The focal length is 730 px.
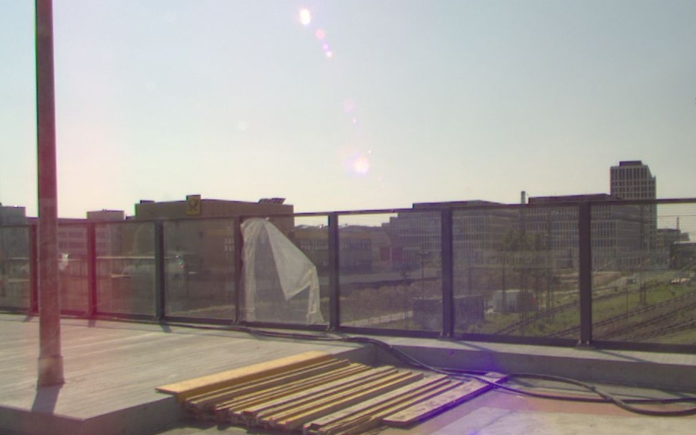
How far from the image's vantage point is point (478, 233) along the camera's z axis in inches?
393

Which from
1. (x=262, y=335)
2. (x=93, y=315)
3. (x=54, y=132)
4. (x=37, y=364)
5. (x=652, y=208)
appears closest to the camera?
(x=54, y=132)

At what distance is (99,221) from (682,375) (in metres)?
11.4

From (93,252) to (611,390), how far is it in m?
10.7

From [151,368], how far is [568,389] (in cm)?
480

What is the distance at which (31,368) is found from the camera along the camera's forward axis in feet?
29.3

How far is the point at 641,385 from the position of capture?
802 cm

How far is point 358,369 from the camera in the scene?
883cm

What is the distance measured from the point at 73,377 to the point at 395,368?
3.69 meters

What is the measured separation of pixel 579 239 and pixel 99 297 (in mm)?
9814

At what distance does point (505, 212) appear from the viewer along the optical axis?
993 centimetres

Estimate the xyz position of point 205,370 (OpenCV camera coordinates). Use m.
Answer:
(-1.62, 1.68, 8.48)

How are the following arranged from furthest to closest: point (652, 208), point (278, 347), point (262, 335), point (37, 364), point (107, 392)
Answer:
point (262, 335), point (278, 347), point (37, 364), point (652, 208), point (107, 392)

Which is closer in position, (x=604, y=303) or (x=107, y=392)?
(x=107, y=392)

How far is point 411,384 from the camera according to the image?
820cm

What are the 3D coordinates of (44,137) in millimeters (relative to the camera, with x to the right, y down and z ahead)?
(-3156, -793, 8022)

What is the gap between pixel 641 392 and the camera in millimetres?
7742

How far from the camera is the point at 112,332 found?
1220 centimetres

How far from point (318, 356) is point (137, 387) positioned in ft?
7.70

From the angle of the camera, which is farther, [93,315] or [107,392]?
[93,315]

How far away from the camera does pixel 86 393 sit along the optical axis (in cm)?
745

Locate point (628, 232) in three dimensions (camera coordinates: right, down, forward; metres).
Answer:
(3.52, 0.17, 8.94)

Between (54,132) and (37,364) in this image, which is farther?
(37,364)
